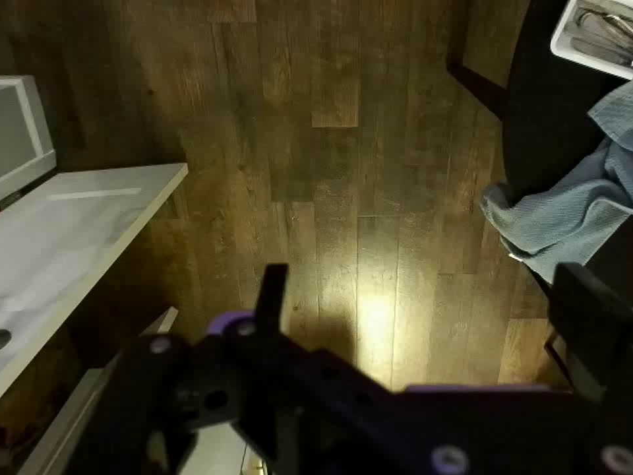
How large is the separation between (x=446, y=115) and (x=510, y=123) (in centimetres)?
86.8

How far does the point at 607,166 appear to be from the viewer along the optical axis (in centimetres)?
50.6

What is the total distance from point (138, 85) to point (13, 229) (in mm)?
505

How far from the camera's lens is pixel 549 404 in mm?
90

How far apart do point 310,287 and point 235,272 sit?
257 millimetres

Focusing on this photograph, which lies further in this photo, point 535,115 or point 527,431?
point 535,115

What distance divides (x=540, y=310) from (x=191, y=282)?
47.60 inches

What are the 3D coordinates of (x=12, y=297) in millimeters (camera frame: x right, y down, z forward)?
(-534, 106, 872)

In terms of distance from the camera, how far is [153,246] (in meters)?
1.595

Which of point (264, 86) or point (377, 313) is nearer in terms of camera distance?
point (264, 86)

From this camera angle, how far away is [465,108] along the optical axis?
1.338 meters

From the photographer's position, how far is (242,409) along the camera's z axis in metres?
0.117

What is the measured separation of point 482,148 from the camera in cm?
139.1

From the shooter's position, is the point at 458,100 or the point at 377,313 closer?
the point at 458,100

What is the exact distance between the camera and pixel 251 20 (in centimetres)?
125.0

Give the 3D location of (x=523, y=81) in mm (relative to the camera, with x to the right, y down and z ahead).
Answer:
(216, -163, 497)

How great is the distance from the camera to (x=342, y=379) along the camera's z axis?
0.305 feet
